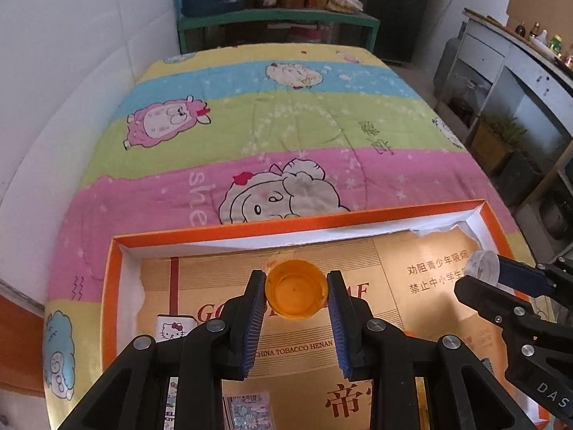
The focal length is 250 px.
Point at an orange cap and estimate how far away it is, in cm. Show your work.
Position in the image: (294, 287)
Opposite edges: (296, 259), (296, 319)
Size in the image = 319 − 259 = 60 px
True size ≈ 3.0 cm
Depth = focal length × true size ÷ size in the image = 250 × 3.0 ÷ 60 = 12.5 cm
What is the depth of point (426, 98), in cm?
148.7
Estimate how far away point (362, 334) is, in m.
0.077
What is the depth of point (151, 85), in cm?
32.8
